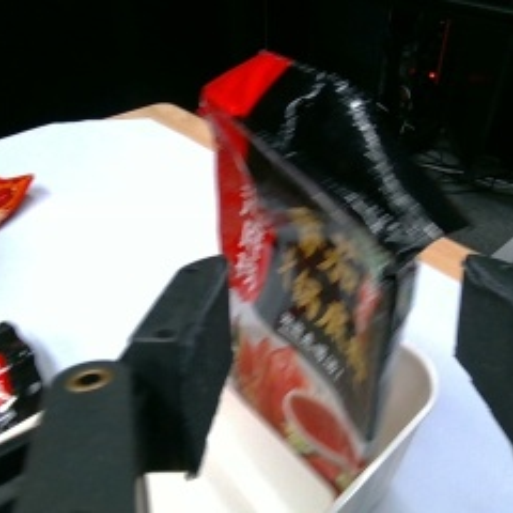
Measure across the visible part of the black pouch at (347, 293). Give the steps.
Real size: about 14.6 cm
Endpoints: (321, 73), (367, 461)
Size in the image = sqrt((367 - 321)^2 + (461 - 73)^2) = 391 px
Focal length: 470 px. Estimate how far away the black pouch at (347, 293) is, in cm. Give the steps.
Distance = focal length * real size / size in the image = 470 * 14.6 / 391 = 17.5 cm
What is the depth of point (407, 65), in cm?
182.6
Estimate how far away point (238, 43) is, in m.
1.506
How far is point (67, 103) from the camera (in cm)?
123.6
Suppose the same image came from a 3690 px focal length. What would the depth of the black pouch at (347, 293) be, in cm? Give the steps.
Distance = focal length * real size / size in the image = 3690 * 14.6 / 391 = 137.8 cm
